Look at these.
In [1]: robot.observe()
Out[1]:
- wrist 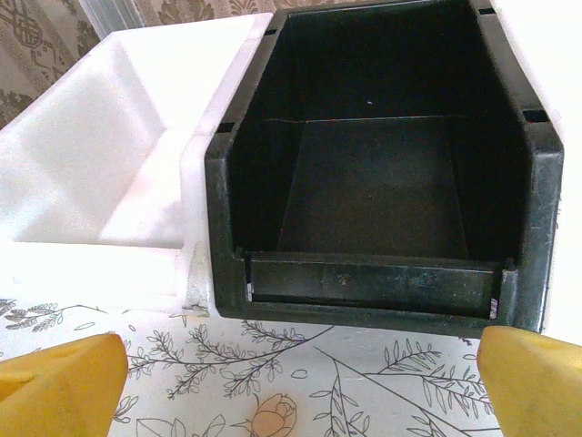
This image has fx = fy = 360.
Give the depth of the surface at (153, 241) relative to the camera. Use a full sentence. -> Seen from the camera, the surface at (153, 241) lies at a depth of 21.9 cm.
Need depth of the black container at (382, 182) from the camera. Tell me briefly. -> The depth of the black container at (382, 182) is 21.8 cm.
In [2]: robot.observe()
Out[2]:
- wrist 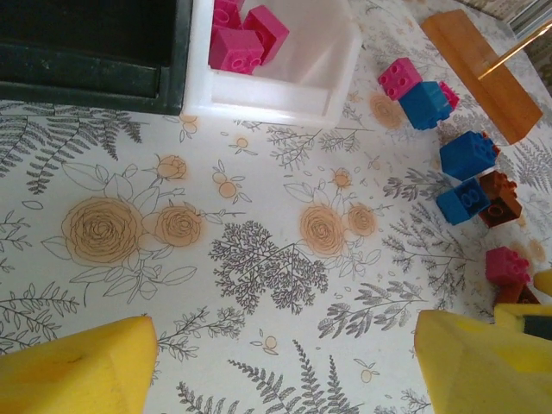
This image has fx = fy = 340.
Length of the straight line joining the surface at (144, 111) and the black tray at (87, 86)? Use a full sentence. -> The actual distance between the surface at (144, 111) and the black tray at (87, 86) is close to 3.1 cm.
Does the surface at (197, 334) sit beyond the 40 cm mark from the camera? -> no
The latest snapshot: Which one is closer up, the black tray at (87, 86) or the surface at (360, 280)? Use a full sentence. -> Of the black tray at (87, 86) and the surface at (360, 280), the lower depth value goes to the black tray at (87, 86).
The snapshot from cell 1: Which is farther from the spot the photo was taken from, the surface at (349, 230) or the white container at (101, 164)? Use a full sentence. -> Of the surface at (349, 230) and the white container at (101, 164), the camera is farther from the white container at (101, 164).
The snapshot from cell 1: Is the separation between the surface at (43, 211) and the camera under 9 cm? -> no
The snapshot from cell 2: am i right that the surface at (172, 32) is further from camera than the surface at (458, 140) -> no
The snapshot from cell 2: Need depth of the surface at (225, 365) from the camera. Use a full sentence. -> From where the picture was taken, the surface at (225, 365) is about 18.6 cm away.
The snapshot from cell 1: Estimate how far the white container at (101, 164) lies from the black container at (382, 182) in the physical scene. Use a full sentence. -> The black container at (382, 182) and the white container at (101, 164) sit about 18.4 cm from each other.
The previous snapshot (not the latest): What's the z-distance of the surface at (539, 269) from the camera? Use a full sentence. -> The distance from the camera to the surface at (539, 269) is 11.2 cm.
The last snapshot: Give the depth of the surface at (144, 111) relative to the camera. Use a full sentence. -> The distance from the camera to the surface at (144, 111) is 19.7 cm.
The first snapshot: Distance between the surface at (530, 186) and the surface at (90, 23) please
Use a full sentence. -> distance from the surface at (530, 186) to the surface at (90, 23) is roughly 45.9 cm
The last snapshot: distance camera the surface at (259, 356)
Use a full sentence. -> The distance from the camera to the surface at (259, 356) is 19.7 cm.
